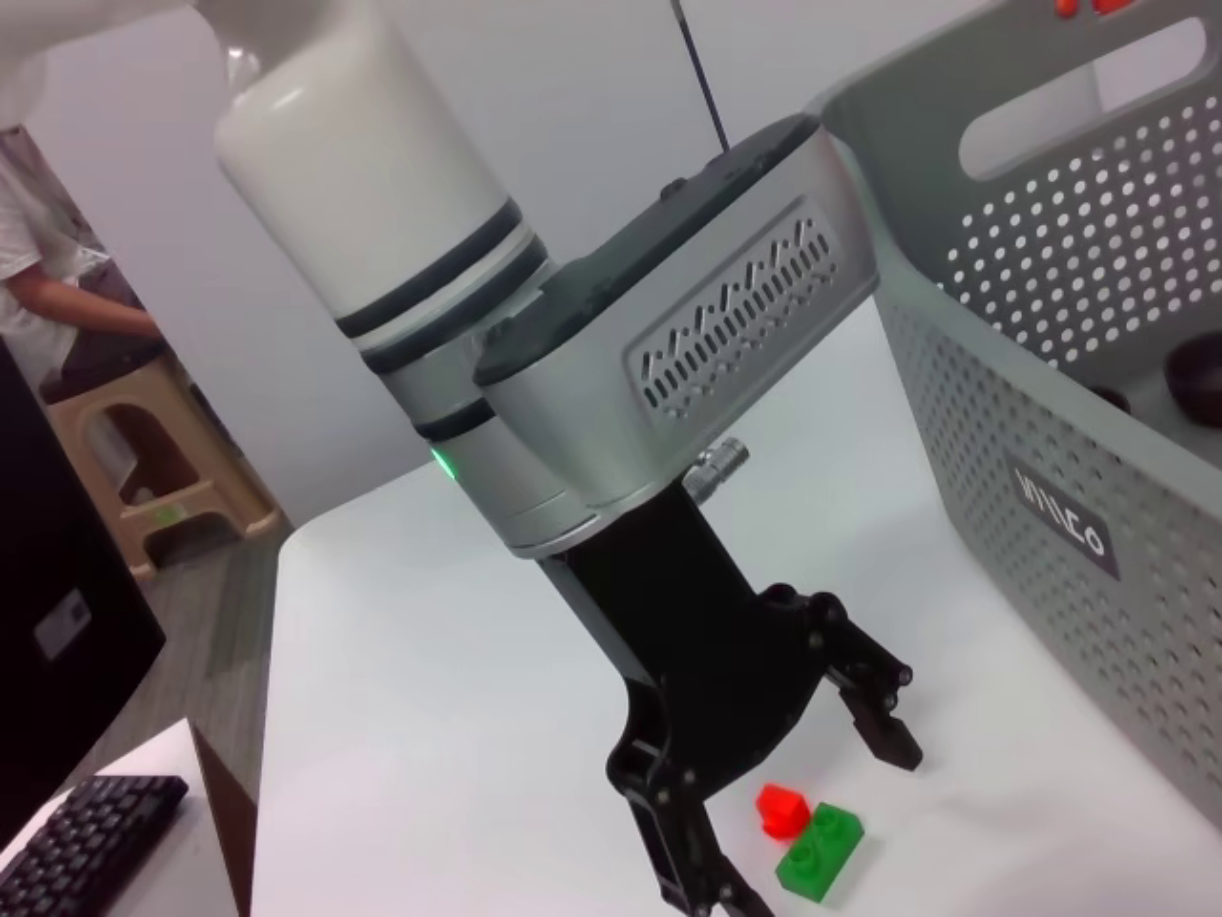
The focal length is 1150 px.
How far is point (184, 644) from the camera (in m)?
2.22
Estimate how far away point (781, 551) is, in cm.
54.8
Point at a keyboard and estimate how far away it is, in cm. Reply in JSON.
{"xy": [86, 839], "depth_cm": 88.4}
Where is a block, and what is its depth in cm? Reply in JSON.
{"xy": [781, 810], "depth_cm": 41.0}
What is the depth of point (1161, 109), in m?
0.49
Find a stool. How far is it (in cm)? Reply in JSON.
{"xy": [163, 486], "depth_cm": 264.5}
